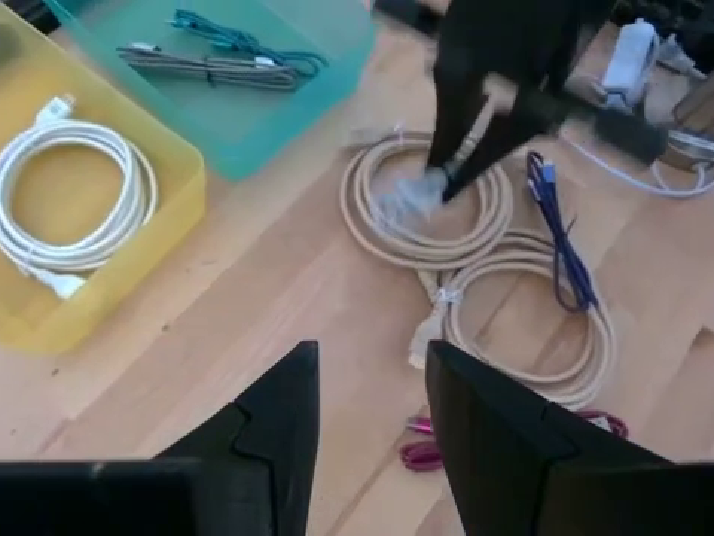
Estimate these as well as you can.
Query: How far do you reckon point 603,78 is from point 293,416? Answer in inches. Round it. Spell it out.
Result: Twenty-one inches
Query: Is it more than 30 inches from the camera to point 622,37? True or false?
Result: False
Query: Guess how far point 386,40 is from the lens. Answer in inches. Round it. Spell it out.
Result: Nineteen inches
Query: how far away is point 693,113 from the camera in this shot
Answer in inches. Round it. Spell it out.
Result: Eighteen inches
